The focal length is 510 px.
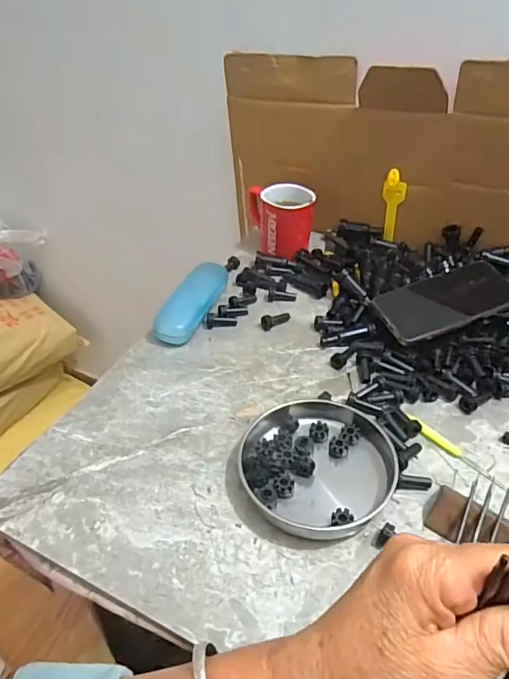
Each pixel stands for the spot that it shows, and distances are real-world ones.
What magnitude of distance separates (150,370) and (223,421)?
115mm

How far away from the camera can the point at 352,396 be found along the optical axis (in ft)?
1.777

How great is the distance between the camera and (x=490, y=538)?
410mm

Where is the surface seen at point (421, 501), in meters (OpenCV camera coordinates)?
(0.152, 0.147, 0.460)

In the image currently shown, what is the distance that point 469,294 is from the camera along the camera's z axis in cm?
64.1

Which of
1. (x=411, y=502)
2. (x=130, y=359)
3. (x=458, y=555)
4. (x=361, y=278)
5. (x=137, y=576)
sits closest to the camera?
(x=458, y=555)

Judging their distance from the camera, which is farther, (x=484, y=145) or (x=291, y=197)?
(x=291, y=197)

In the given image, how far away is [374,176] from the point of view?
2.424 ft

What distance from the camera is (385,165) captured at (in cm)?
72.4

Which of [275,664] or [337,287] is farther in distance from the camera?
[337,287]

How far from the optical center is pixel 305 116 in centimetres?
74.1

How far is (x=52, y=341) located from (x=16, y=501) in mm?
807

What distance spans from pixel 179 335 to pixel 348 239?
1.123 feet

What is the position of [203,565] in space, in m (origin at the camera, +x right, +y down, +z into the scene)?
(-0.042, 0.184, 0.412)

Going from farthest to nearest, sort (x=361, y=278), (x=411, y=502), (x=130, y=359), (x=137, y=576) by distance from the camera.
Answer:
(x=361, y=278)
(x=130, y=359)
(x=411, y=502)
(x=137, y=576)

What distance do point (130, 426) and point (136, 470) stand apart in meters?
0.056

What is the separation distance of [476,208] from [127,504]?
0.592 m

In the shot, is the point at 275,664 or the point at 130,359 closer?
the point at 275,664

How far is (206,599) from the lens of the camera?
39.2 cm

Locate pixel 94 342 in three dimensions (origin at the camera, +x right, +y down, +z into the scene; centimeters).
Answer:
(-48.3, 0.9, 152.4)

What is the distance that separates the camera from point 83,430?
0.511m

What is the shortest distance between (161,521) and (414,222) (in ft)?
1.831

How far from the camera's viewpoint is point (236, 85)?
75.6 centimetres
